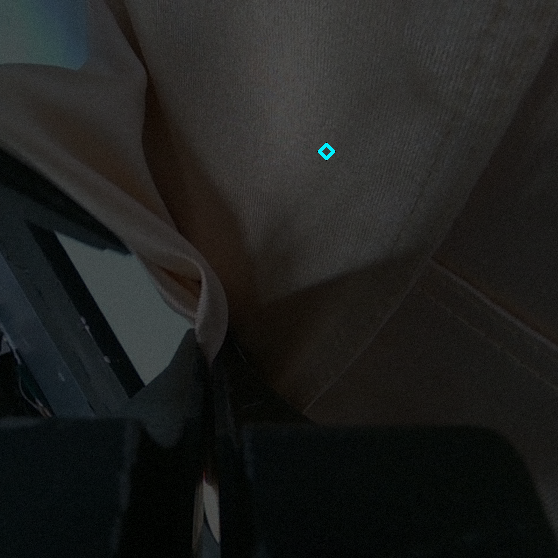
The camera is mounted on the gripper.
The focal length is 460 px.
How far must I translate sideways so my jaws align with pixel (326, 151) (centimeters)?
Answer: 2.3 right
